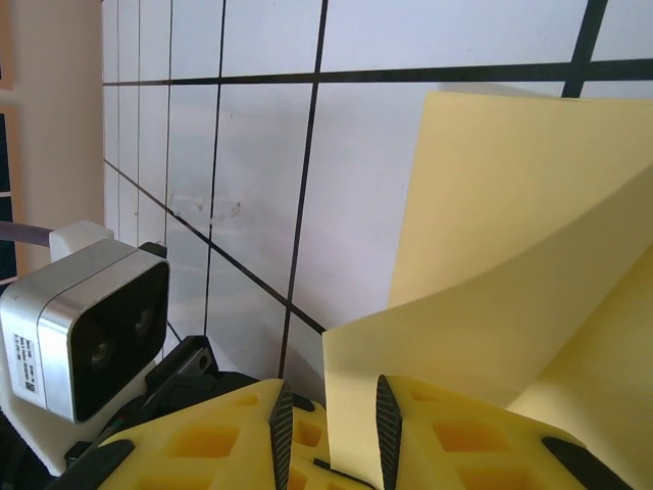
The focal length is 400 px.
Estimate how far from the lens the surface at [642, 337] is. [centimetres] 8.1
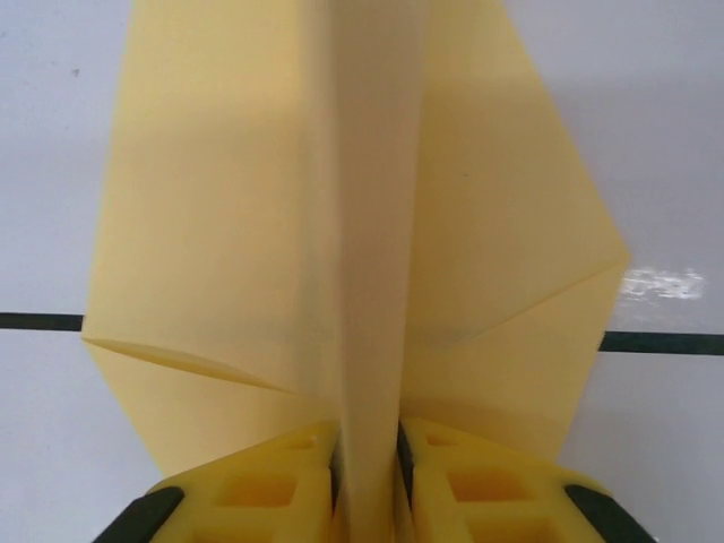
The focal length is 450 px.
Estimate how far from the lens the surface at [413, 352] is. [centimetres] 8.9
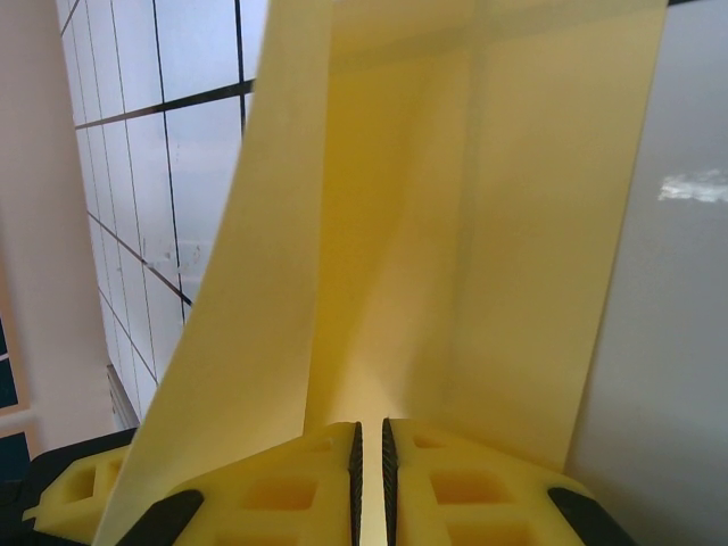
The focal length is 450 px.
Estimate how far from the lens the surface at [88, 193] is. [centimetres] 53.6
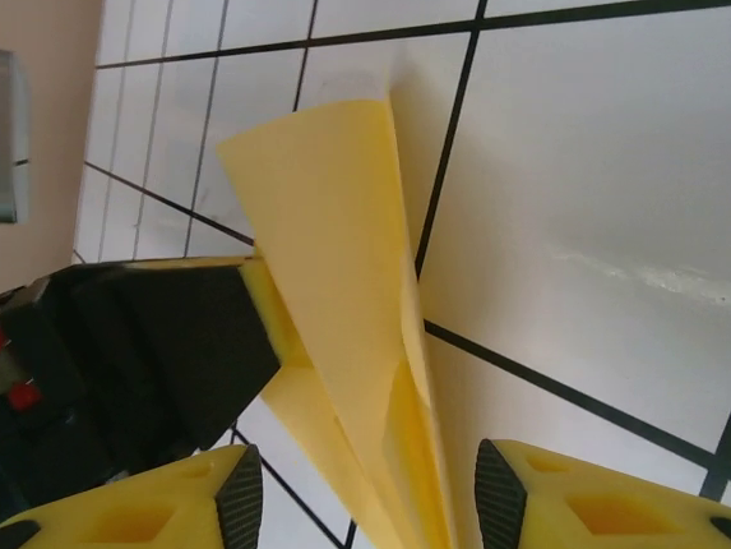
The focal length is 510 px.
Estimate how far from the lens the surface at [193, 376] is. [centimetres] 14.8
